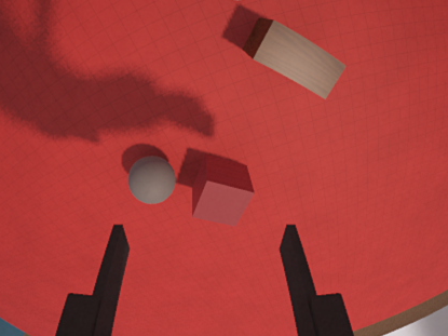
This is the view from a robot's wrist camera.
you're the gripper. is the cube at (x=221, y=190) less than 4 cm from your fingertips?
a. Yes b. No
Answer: b.
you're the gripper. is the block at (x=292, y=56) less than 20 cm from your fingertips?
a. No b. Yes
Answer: b.
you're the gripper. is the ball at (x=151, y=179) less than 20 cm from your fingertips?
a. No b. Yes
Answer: b.
